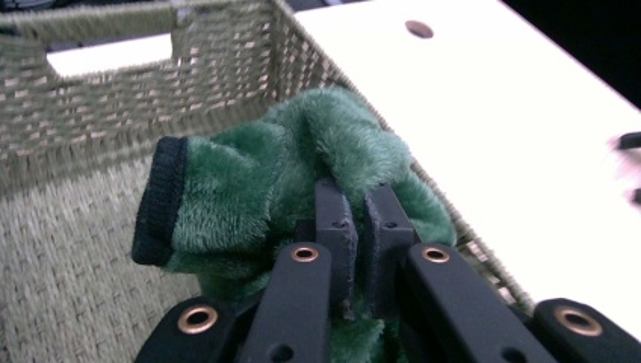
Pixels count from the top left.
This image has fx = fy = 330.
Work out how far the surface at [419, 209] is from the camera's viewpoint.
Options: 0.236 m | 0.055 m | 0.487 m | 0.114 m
0.114 m
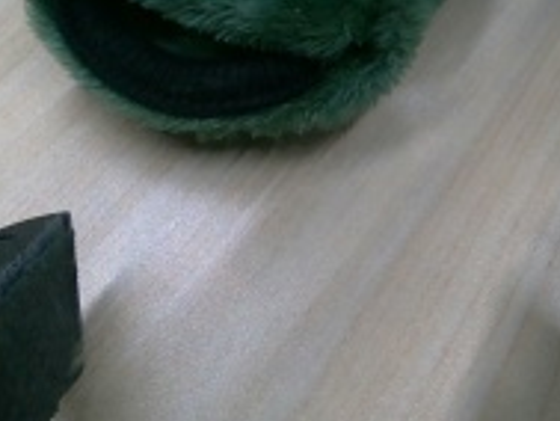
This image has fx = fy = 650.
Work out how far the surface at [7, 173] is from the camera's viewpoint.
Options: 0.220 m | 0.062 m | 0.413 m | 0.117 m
0.117 m
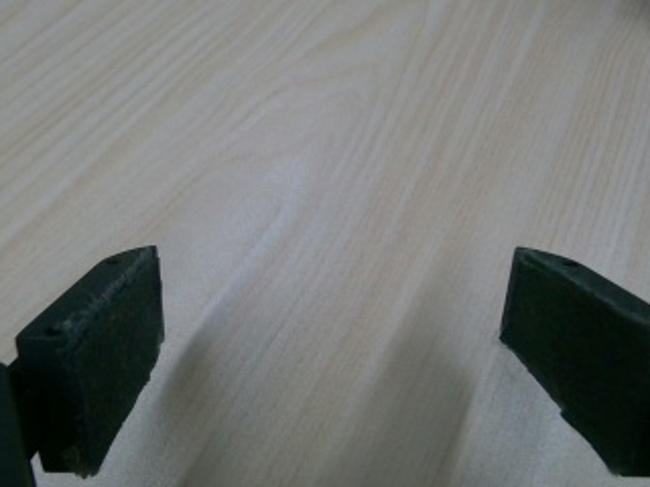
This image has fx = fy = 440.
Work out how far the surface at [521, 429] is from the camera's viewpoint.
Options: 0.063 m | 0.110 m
0.110 m
